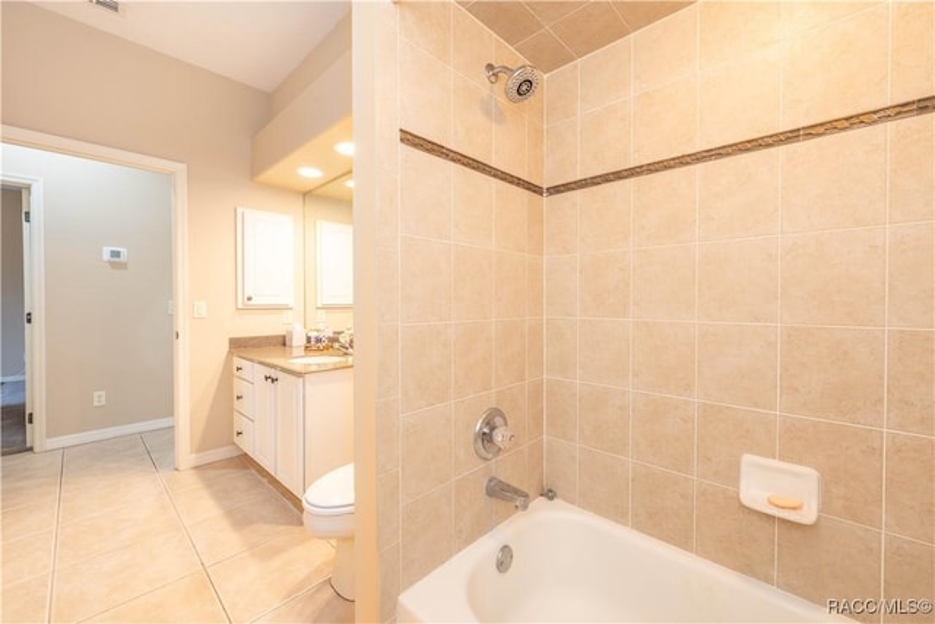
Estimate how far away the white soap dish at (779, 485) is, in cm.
104.1
